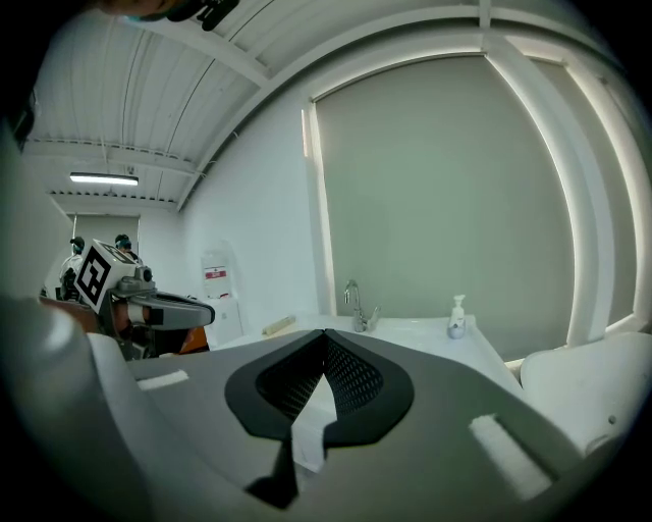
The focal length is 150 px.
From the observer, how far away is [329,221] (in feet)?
3.122

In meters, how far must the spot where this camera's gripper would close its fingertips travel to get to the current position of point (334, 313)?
0.889

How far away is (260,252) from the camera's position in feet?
3.534

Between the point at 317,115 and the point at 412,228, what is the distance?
1142 mm

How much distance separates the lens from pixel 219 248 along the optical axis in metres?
1.300

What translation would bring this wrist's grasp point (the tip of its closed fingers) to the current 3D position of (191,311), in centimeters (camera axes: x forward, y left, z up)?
(3.8, 16.1, -1.4)

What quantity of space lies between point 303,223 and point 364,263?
0.413 metres

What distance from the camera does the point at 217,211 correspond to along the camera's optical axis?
5.023ft

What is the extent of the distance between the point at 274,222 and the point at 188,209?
2998 millimetres

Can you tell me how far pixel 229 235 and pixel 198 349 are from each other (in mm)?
1572

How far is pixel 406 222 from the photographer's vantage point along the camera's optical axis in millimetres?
721

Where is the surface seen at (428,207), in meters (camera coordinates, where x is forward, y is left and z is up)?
(0.662, -0.494, 0.245)

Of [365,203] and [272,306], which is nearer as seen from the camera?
[365,203]

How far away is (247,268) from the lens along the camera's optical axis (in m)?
1.183

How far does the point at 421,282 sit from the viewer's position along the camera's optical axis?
27.34 inches

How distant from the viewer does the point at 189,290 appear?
2.477 metres

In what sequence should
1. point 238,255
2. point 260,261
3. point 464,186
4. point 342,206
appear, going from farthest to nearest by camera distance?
1. point 238,255
2. point 260,261
3. point 342,206
4. point 464,186

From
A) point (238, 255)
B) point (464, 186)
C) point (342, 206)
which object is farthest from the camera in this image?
point (238, 255)

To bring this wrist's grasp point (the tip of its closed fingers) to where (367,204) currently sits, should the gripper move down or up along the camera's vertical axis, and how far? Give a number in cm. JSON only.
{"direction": "up", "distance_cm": 34.8}

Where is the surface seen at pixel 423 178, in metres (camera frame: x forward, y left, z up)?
(0.662, -0.484, 0.399)

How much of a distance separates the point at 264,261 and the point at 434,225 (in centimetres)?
107.3

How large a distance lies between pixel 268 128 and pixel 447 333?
180.4 cm

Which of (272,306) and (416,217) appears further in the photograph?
(272,306)

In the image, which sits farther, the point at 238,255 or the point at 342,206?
the point at 238,255

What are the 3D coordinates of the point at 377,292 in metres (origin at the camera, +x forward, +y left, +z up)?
(0.808, -0.268, -0.193)

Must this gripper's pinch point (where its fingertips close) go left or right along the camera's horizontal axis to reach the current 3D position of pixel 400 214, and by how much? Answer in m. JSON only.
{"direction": "right", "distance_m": 0.379}

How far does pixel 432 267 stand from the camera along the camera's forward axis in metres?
0.666
